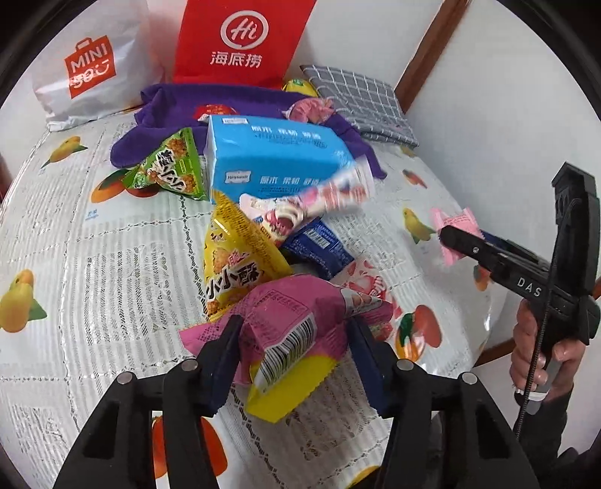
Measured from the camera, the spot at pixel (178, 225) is 18.3 cm away.
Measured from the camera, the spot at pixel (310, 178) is 22.4 cm away.
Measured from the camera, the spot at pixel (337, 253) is 19.9 cm away.
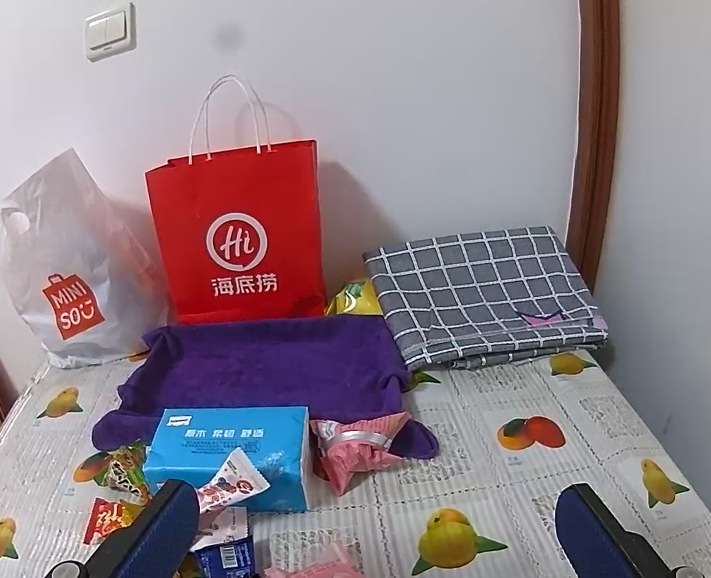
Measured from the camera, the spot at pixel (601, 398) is 46.4 cm away.
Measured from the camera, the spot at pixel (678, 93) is 43.8 cm away.
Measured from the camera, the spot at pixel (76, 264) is 49.5 cm away.
